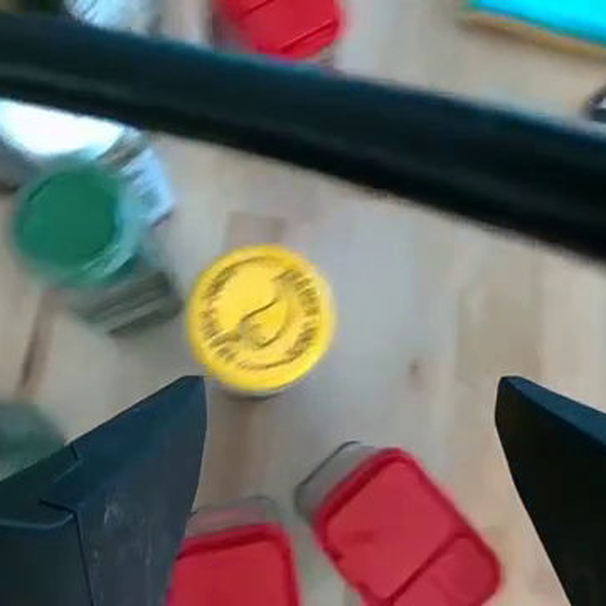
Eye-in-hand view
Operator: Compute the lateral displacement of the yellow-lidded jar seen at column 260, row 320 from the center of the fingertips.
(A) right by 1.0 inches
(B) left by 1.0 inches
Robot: (B) left by 1.0 inches
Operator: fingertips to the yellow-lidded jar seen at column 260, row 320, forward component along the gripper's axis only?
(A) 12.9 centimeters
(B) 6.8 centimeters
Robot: (B) 6.8 centimeters
